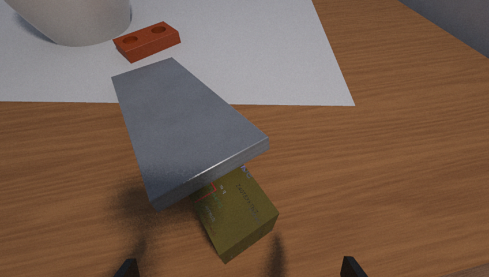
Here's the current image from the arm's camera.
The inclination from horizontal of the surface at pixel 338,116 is 0°.
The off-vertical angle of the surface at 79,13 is 13°.
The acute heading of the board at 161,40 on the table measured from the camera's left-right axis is 43°.
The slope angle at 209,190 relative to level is 0°.
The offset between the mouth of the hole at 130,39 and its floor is 0.6 cm.
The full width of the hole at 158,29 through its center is 2.2 cm.
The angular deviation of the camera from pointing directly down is 37°.
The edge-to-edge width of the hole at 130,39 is 2.1 cm.
